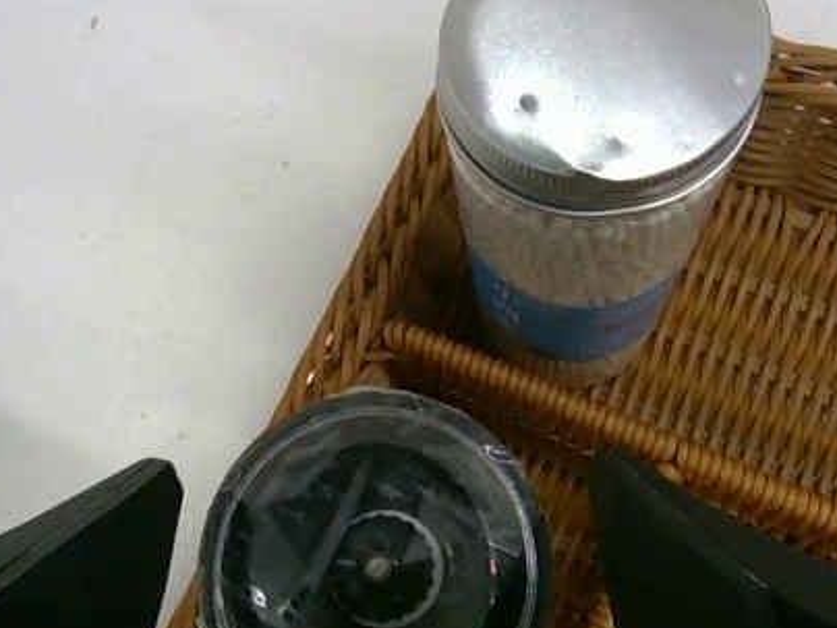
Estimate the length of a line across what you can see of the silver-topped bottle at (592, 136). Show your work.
True size ≈ 5.7 cm
Edges: (440, 64), (715, 195)
Size in pixels = √((715 − 440)² + (195 − 64)²) = 305 px
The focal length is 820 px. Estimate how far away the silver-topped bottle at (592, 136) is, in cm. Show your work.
Depth = focal length × true size / size in pixels = 820 × 5.7 / 305 = 15.3 cm
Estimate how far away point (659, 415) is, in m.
0.272
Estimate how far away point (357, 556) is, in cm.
13.9
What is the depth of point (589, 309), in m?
0.192
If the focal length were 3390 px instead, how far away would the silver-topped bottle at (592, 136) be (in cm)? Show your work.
Depth = focal length × true size / size in pixels = 3390 × 5.7 / 305 = 63.4 cm
